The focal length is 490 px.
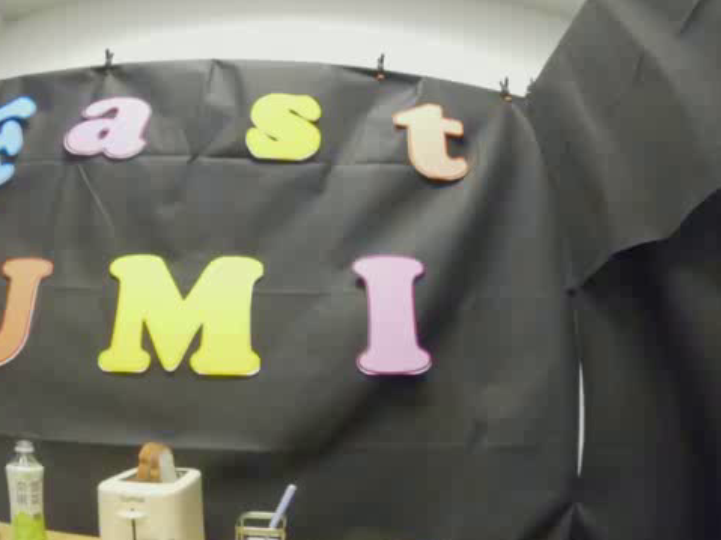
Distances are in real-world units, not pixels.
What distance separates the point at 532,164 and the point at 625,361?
2.044 ft

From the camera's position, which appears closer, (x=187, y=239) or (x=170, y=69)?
(x=187, y=239)

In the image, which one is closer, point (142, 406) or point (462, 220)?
point (142, 406)

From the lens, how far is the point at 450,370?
0.95 m

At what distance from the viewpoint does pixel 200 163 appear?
109.6 cm

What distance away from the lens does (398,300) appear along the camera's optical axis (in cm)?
100.1

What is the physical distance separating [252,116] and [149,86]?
34.6 centimetres

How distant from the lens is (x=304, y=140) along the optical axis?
1.16 m

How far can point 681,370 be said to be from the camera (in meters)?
0.66

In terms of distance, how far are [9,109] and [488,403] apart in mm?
1554

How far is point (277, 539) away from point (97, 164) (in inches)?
40.71

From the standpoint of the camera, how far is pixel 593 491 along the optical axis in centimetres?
79.1

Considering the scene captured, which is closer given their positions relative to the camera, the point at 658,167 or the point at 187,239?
the point at 658,167

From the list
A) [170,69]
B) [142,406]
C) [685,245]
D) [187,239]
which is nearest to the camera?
[685,245]

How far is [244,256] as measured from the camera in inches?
39.96

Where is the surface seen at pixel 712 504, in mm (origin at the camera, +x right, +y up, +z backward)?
(561, -351, -506)

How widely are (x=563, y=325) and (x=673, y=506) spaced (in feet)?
1.62

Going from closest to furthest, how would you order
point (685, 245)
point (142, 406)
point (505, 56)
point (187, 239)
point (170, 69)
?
1. point (685, 245)
2. point (142, 406)
3. point (187, 239)
4. point (170, 69)
5. point (505, 56)

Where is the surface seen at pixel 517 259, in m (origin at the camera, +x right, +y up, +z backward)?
(0.349, 0.040, -1.055)

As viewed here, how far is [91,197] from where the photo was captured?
3.302ft

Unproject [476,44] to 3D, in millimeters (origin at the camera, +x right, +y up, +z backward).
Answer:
(419, 943, -1501)

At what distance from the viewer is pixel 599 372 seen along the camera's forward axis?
882 millimetres

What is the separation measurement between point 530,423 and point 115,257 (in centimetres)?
95.6
